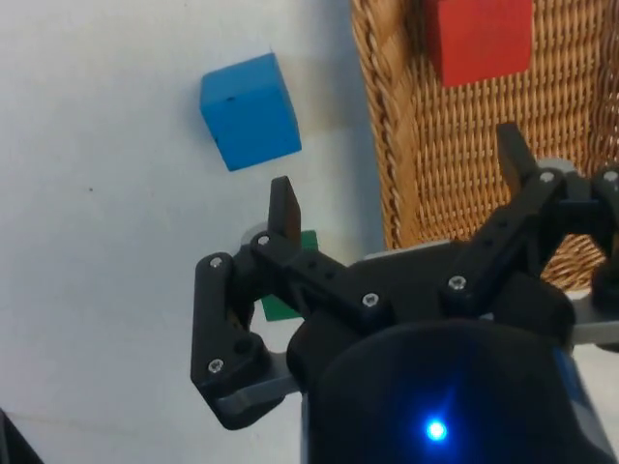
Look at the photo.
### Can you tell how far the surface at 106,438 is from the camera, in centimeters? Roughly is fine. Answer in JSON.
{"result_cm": 63}

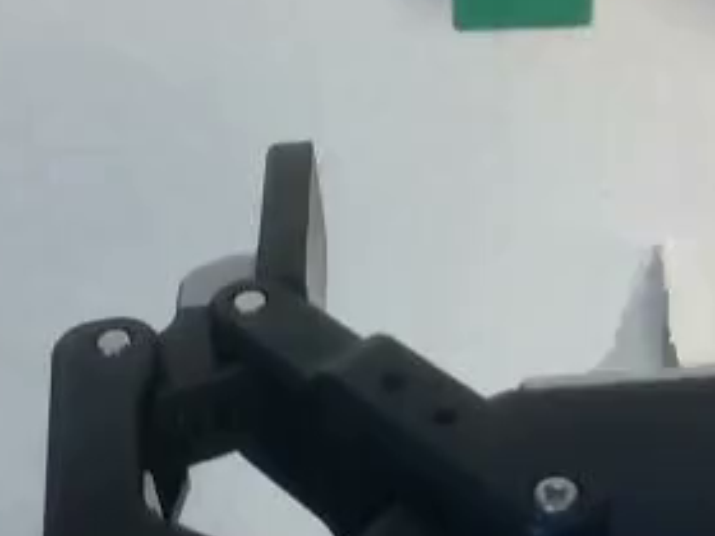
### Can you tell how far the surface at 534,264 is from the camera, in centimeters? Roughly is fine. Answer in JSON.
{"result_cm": 71}

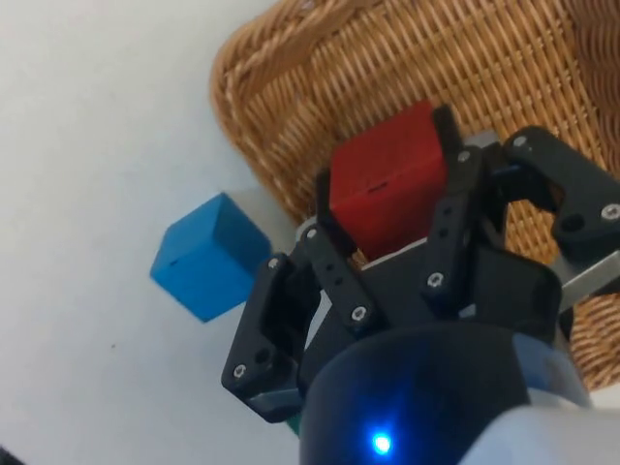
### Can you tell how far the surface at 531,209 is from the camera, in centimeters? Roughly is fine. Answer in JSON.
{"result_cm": 36}

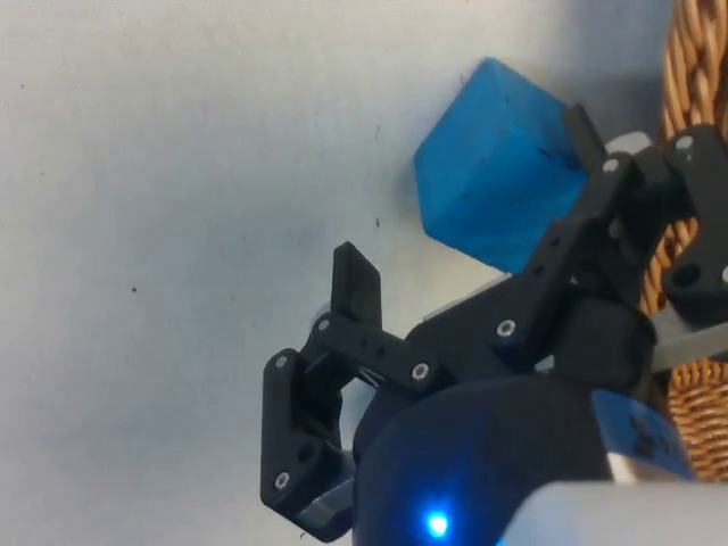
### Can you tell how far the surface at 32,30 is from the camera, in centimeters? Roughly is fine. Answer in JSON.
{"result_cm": 24}

